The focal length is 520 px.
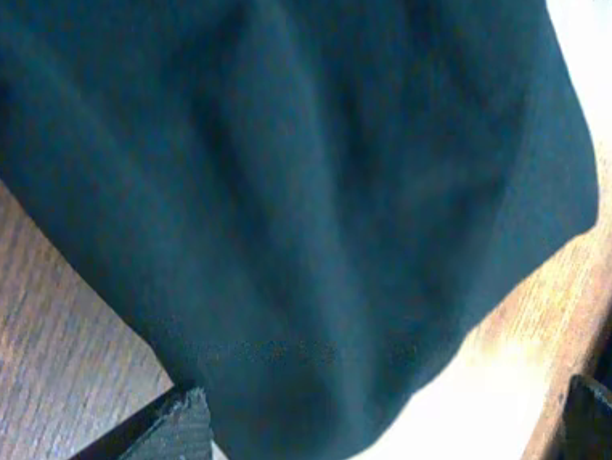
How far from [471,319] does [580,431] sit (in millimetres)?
49

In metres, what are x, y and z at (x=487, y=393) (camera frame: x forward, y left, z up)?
(0.181, -0.066, -0.059)

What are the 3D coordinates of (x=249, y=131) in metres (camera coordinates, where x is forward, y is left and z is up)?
(0.111, 0.011, 0.021)

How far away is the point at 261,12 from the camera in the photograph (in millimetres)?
109

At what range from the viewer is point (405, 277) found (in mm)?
124

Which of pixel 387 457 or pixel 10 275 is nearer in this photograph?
pixel 10 275

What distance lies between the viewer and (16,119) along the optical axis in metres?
0.101

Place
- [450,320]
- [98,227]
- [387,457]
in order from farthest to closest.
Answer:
1. [387,457]
2. [450,320]
3. [98,227]

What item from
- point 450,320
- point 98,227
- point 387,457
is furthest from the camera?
point 387,457

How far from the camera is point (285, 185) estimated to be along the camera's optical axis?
0.113m

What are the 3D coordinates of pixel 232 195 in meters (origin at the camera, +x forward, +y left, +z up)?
(0.112, 0.015, 0.007)

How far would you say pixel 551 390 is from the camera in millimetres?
196

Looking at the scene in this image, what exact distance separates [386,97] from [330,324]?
5.3 centimetres

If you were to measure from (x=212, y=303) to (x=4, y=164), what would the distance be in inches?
1.78

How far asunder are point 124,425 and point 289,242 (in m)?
0.049

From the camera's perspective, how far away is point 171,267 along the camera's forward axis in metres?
0.111

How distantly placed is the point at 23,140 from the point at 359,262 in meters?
0.070

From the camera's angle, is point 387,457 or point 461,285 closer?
point 461,285

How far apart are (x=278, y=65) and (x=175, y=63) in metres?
0.020

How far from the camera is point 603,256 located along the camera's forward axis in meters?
0.185

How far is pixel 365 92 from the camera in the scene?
0.380 ft

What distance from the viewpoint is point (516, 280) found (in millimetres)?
136

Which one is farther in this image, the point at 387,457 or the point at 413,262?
the point at 387,457
